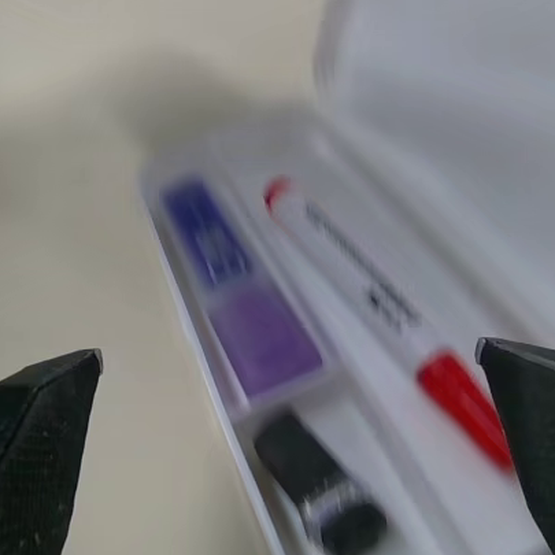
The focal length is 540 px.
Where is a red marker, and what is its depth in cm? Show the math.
Location: (400, 326)
Edge pixels: (378, 336), (412, 306)
Apparent span = √((412 − 378)² + (336 − 306)²) = 45 px
Real span ≈ 1.5 cm
Distance = focal length × real span ÷ apparent span = 540 × 1.5 ÷ 45 = 18.0 cm
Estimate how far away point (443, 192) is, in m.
0.192
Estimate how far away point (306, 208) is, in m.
0.214
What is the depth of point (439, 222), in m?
0.188
